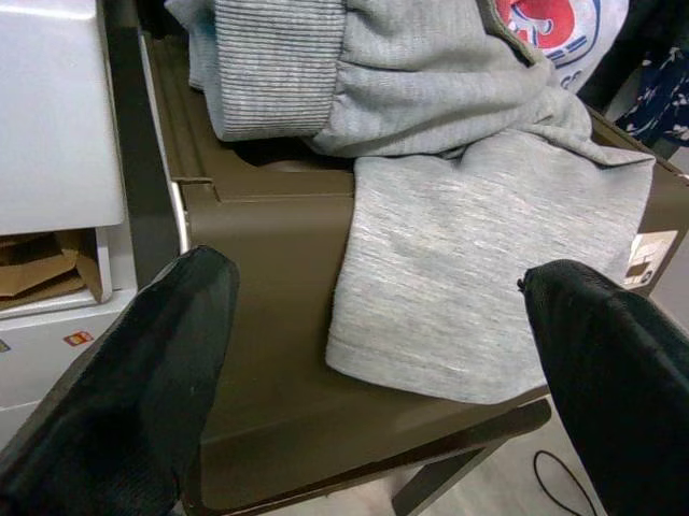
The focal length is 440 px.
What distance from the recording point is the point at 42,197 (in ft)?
0.879

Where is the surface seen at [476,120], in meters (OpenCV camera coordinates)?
(0.062, -0.066, 0.200)

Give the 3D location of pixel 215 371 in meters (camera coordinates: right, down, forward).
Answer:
(-0.026, 0.023, 0.087)

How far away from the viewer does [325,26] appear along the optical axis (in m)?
0.154

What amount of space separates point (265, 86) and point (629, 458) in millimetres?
154

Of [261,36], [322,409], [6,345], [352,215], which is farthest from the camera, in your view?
[6,345]

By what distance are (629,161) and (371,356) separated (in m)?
0.208

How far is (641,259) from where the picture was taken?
31.2cm

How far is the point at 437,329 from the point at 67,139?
23.4 centimetres

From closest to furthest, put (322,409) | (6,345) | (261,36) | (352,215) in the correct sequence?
1. (261,36)
2. (352,215)
3. (322,409)
4. (6,345)

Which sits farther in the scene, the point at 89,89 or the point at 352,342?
the point at 89,89

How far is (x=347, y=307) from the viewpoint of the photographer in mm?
185

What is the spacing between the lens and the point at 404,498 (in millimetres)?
753

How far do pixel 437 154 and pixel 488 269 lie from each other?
2.56 inches

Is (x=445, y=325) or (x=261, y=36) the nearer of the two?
(x=261, y=36)

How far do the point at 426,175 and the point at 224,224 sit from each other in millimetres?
98

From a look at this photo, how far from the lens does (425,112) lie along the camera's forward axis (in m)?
0.183

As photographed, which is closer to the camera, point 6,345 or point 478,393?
point 478,393

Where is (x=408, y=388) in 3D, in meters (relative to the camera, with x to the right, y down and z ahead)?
(0.029, 0.058, 0.192)

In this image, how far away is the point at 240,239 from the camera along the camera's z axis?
16.4 cm

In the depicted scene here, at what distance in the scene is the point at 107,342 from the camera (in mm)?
63

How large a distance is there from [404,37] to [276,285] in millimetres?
110

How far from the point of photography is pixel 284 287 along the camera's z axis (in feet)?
0.583
